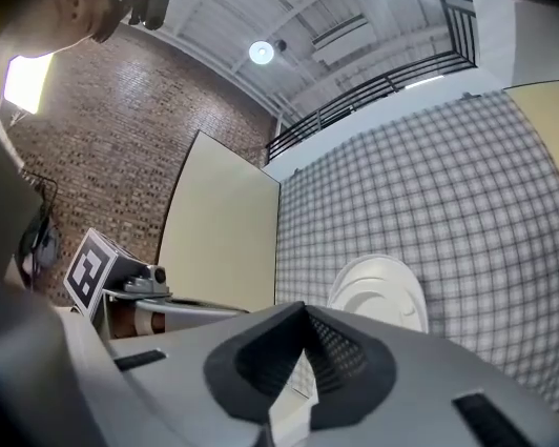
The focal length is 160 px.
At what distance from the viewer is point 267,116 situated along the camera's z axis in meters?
3.889

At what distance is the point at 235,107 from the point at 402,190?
12.747ft

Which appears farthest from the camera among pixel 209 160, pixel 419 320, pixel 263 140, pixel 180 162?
pixel 263 140

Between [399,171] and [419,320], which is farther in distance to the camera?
[399,171]

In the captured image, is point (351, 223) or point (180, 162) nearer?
point (351, 223)

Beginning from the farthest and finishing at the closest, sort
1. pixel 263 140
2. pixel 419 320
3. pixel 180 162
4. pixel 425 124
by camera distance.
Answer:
pixel 263 140 → pixel 180 162 → pixel 425 124 → pixel 419 320

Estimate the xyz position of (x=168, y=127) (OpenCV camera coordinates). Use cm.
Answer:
(-179.8, -149.9, 208.8)

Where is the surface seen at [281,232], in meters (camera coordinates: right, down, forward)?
(0.012, 0.081, 1.352)

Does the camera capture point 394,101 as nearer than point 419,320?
No

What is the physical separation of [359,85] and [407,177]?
8.277 feet

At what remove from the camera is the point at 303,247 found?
1087mm

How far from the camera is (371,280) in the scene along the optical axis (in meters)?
0.456

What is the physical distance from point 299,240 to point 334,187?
44.4cm

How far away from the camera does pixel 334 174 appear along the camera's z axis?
999 mm

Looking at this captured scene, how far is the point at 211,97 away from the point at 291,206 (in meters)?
3.223

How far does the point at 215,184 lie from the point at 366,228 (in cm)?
98.0

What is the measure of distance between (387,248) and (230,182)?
1090mm

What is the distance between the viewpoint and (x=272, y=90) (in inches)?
141.99

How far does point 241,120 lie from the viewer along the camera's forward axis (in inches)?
126.15

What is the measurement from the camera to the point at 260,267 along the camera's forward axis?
3.912 feet

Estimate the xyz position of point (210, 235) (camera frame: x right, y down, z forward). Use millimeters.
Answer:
(-431, 71, 966)

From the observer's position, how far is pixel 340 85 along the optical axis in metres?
3.121

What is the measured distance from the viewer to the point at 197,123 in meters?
2.447
